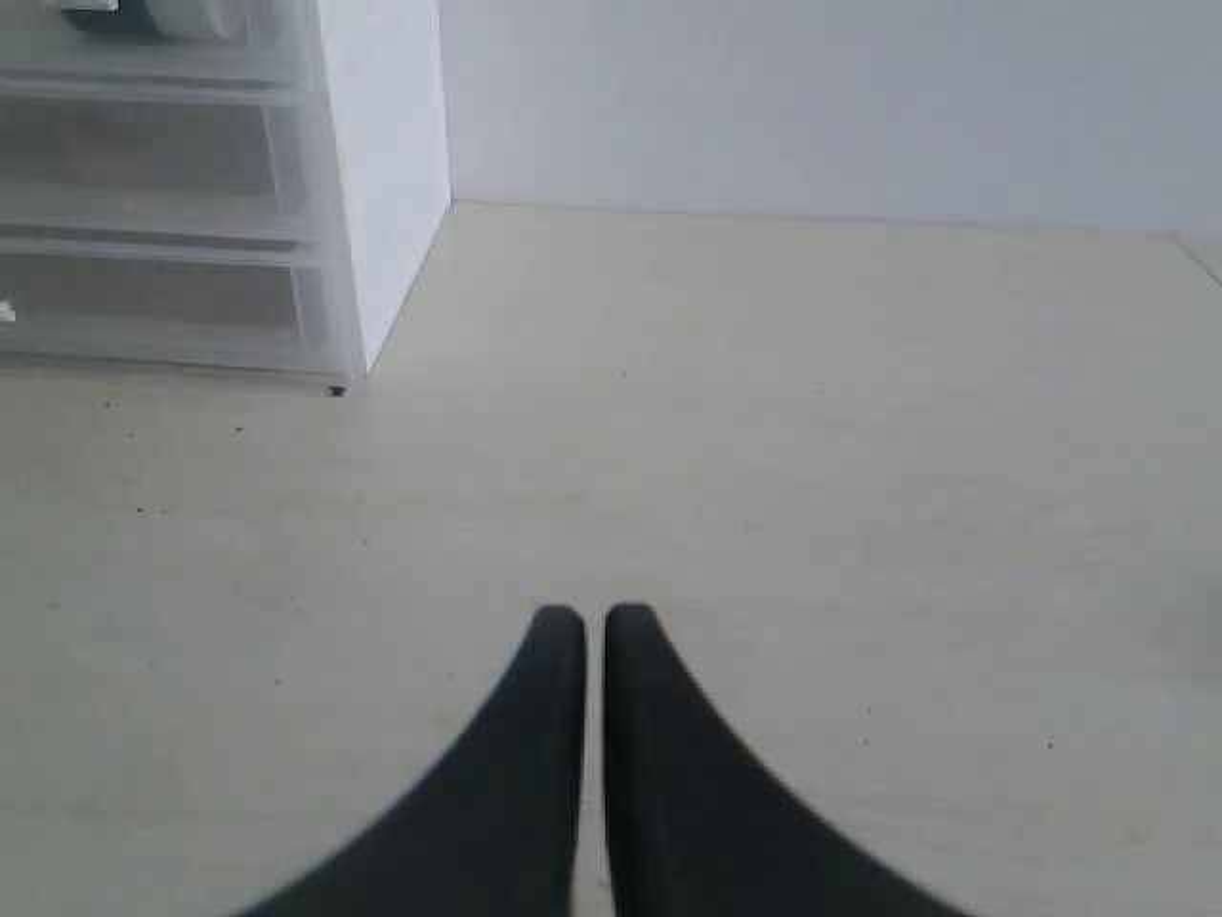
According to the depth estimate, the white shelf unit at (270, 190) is 432 millimetres from the camera.
